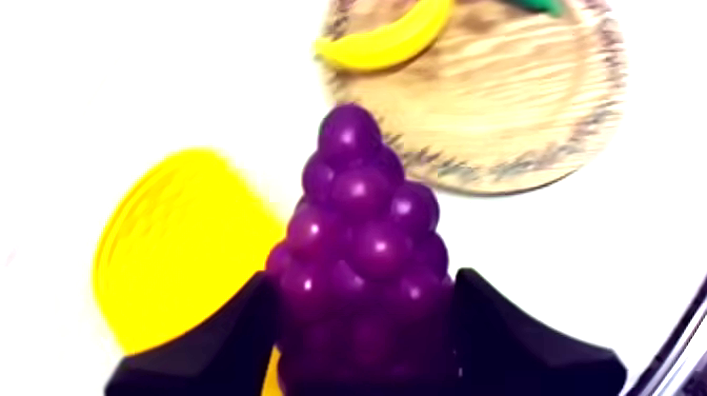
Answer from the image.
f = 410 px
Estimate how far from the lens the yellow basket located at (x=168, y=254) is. Its depth is about 16.3 inches.
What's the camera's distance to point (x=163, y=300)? Point (x=163, y=300) sits about 15.3 inches away.
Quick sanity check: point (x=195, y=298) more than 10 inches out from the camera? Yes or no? yes
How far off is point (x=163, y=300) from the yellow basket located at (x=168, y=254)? Close to 2.1 inches.
